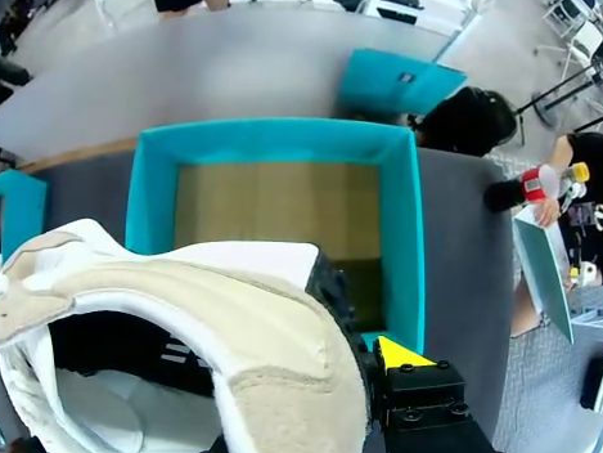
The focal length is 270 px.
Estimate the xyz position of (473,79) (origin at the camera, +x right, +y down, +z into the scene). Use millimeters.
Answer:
(1127, -1057, 1389)

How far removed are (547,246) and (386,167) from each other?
17.83 inches

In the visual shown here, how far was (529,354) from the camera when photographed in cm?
116.6

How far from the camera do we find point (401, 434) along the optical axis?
55 mm

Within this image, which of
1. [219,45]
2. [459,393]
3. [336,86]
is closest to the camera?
[459,393]

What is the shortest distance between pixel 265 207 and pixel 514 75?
2337 millimetres

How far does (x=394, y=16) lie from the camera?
2.393 feet

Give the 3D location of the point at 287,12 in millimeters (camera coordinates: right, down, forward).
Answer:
(-74, -598, 587)

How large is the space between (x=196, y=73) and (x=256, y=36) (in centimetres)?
29.1

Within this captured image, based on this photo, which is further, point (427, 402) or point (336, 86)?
point (336, 86)

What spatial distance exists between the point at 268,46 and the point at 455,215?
74.0 cm

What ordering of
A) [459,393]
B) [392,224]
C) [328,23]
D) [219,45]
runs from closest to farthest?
[459,393] → [392,224] → [328,23] → [219,45]

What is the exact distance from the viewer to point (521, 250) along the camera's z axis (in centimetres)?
62.0

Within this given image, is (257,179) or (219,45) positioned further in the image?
(219,45)

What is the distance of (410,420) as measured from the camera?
6.0cm

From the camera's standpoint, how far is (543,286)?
0.549 meters

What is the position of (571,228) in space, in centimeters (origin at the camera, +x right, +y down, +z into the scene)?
(97.7, -0.8, 62.2)

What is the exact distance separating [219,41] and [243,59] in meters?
0.120

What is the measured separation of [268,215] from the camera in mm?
438

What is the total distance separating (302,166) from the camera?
0.450 meters

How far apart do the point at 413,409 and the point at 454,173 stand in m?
0.513

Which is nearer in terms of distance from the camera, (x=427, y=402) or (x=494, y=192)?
(x=427, y=402)

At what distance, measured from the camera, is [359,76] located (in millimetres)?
851
